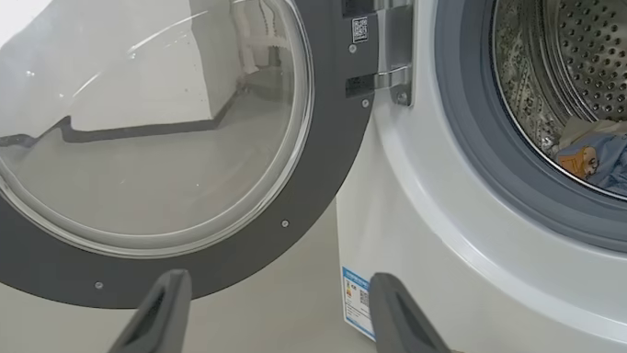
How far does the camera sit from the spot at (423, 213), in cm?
About 48.9 cm

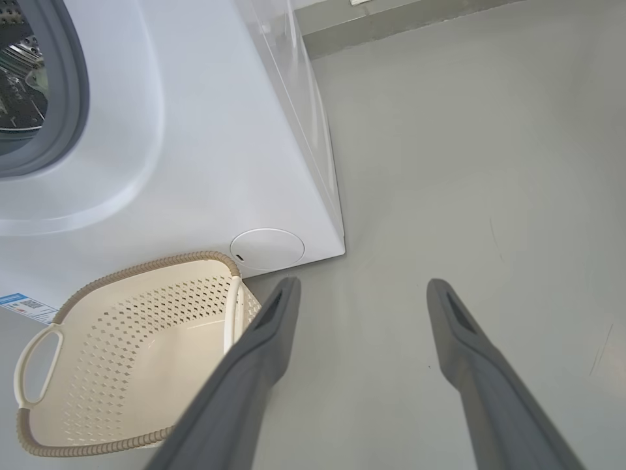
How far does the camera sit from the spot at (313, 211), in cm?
About 41.3 cm

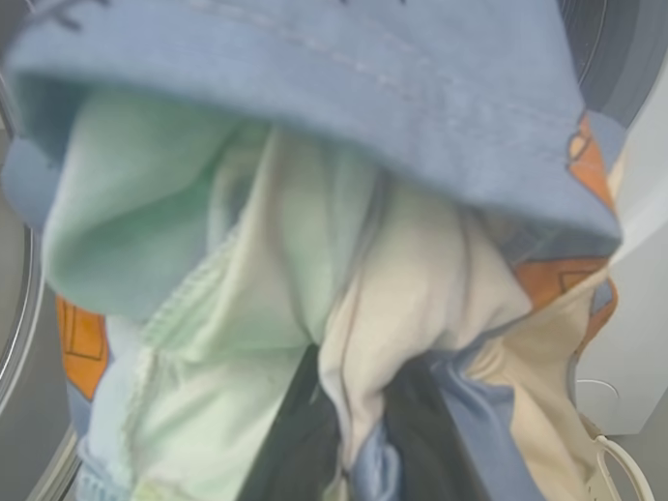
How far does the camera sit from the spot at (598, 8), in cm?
About 29.5 cm

